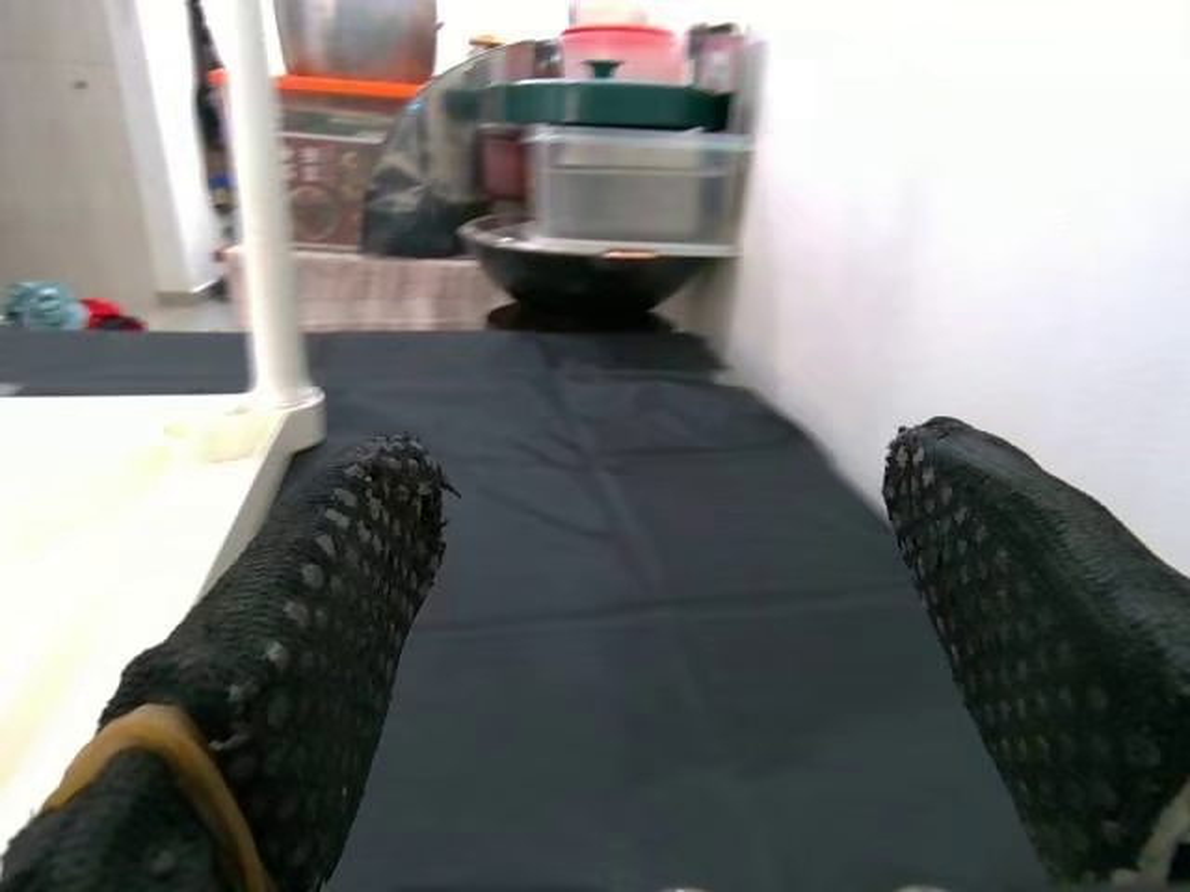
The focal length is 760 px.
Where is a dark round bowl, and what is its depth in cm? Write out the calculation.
Pixel: (605, 287)
Edge pixels: (472, 253), (672, 294)
Span in the image = sqrt((672 - 472)**2 + (294 - 253)**2) = 204 px
Physical span ~ 27.2 cm
Depth = focal length * physical span / span in the image = 760 * 27.2 / 204 = 101.3 cm
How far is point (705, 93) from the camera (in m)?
0.915
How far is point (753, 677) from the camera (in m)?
0.382
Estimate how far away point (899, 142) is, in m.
0.594
